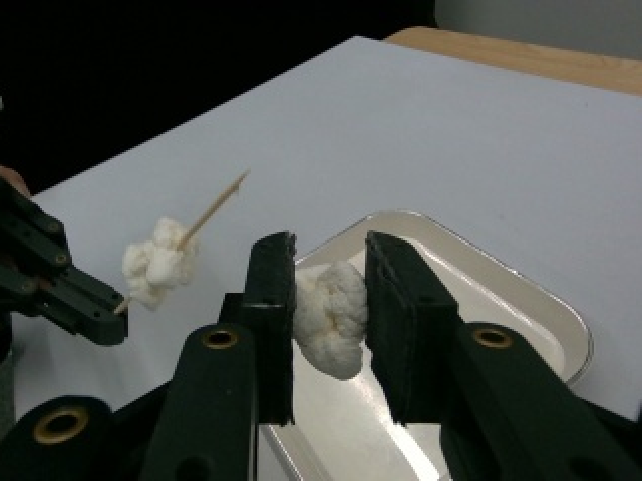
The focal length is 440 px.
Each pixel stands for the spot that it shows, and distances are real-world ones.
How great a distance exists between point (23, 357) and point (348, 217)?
0.843 ft

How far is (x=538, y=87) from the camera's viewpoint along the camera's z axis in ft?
1.342

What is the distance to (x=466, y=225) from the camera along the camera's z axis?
11.81 inches

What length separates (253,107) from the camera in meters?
0.522

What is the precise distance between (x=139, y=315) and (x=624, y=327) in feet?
0.951

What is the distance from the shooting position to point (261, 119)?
0.494 m

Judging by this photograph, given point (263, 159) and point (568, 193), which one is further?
point (263, 159)

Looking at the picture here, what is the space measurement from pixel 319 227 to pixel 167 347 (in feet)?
0.455

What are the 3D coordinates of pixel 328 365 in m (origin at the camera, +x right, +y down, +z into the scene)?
(0.001, 0.026, 0.091)

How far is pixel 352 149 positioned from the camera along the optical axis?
1.324 feet

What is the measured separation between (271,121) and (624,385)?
1.287 feet

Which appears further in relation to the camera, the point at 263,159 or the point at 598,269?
the point at 263,159

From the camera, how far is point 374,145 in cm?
40.1

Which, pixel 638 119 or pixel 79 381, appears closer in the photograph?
pixel 79 381

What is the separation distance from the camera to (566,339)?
21.6 cm

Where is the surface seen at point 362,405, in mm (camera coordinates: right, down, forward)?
(20, 83, 220)

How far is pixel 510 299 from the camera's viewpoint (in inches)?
9.59

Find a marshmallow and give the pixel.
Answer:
[332,319]
